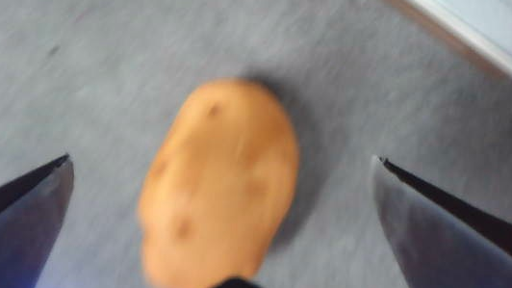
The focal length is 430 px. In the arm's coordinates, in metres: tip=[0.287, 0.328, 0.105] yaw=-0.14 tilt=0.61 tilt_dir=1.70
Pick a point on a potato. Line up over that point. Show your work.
Potato: at (219, 182)
Where the gripper would land: (245, 169)
Error right in the image ≈ -0.010 m
Error up in the image ≈ -0.005 m
Image right, in the arm's axes = (cos(yaw), sin(yaw)) = (cos(-0.14), sin(-0.14)) = (0.990, -0.140)
Image up, in the arm's axes = (-sin(yaw), cos(yaw)) = (0.140, 0.990)
Move = error right × image right + error up × image up = -0.010 × (0.990, -0.140) + (-0.005) × (0.140, 0.990) = (-0.011, -0.004) m
New position = tip + move = (0.287, 0.328) + (-0.011, -0.004) = (0.276, 0.324) m
Length of the move = √((-0.011)² + (-0.004)²) = 0.012 m
Lined up before the move (within 0.02 m)? 0.012 < 0.02, so yes
